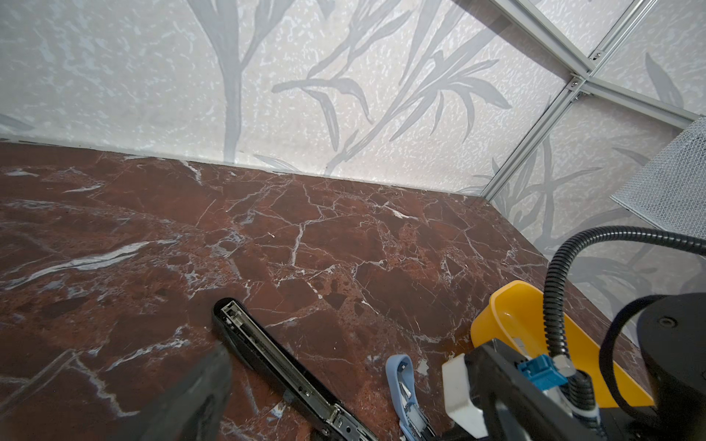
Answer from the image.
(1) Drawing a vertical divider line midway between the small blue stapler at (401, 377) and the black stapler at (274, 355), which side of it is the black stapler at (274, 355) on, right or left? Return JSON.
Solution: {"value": "left"}
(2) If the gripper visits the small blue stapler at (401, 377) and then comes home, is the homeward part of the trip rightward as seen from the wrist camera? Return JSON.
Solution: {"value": "no"}
